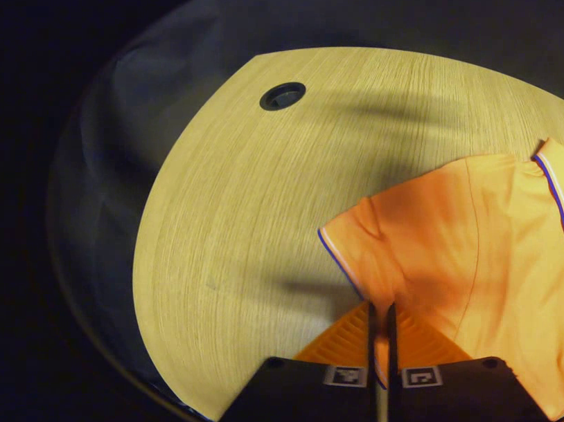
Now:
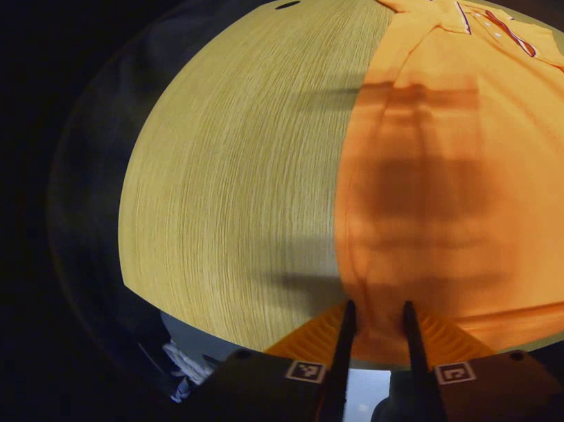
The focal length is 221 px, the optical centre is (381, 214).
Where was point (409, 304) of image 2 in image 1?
moved
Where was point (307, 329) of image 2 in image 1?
on the gripper
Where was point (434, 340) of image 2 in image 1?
on the gripper
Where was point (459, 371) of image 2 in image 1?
on the gripper
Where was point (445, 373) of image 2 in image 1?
on the gripper
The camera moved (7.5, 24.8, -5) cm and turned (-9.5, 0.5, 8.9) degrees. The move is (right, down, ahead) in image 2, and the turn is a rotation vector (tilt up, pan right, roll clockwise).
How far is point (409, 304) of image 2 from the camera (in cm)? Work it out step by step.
Match in image 1: it moved, so can't triangulate
Depth: about 13.4 cm
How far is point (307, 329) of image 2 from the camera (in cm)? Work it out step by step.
Match in image 1: it moves with the camera, so can't triangulate
Depth: about 9.6 cm
